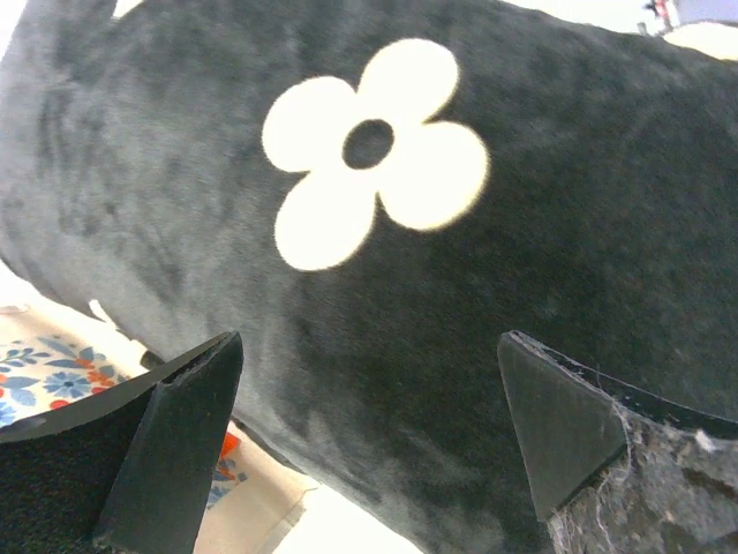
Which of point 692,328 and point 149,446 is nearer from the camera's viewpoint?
point 149,446

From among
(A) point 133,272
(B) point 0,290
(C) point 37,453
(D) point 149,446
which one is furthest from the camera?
(B) point 0,290

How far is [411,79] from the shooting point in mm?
204

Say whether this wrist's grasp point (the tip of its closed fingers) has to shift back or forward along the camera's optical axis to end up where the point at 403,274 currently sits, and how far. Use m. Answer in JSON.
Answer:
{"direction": "forward", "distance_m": 0.044}

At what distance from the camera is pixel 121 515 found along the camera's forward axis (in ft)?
0.28

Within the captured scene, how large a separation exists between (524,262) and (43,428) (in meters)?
0.16

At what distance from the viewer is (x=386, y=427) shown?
0.21m

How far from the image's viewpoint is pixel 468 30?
0.700 ft

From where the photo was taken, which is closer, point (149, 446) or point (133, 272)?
point (149, 446)

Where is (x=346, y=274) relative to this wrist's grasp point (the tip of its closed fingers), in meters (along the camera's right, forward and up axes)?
(-0.011, 0.051, 0.022)

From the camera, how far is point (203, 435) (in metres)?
0.12

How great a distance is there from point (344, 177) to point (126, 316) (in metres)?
0.18

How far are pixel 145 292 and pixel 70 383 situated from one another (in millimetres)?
189

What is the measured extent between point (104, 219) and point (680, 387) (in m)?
0.30

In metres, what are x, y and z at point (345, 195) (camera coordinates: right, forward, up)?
(-0.012, 0.200, 0.038)

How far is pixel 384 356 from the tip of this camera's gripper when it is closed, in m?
0.05

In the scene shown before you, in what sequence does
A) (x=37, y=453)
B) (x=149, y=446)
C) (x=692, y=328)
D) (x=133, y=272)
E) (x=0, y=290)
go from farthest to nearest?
(x=0, y=290), (x=133, y=272), (x=692, y=328), (x=149, y=446), (x=37, y=453)

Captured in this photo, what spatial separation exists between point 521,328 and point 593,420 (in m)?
0.11

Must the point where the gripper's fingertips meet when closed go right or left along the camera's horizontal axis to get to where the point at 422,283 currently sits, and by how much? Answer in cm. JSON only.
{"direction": "right", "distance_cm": 2.2}

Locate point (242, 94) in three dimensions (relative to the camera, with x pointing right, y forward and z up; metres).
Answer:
(-0.065, 0.223, 0.093)

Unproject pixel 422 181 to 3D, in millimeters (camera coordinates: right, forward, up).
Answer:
(21, 192, 43)

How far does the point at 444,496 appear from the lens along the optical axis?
213 millimetres

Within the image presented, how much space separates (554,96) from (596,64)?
0.03 meters

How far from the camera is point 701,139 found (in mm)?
186

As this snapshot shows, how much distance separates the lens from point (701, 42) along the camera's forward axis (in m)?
0.27

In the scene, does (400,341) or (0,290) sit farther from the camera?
(0,290)

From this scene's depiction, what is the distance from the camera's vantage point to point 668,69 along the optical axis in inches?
7.96
